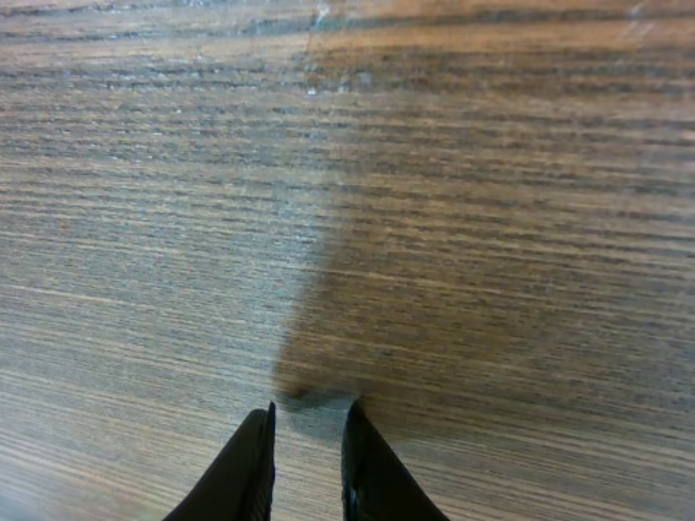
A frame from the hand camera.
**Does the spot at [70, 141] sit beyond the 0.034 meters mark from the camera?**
Yes

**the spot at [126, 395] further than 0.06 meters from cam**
Yes

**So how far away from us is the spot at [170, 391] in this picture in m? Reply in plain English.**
Depth: 0.107 meters.

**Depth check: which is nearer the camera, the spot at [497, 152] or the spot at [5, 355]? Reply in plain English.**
The spot at [497, 152] is nearer the lens.

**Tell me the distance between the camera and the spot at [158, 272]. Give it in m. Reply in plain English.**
Estimated at 0.083 meters.

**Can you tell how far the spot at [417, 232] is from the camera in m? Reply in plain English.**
About 0.065 meters.

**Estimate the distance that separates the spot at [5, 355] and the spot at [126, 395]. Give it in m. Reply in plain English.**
Estimated: 0.037 meters.

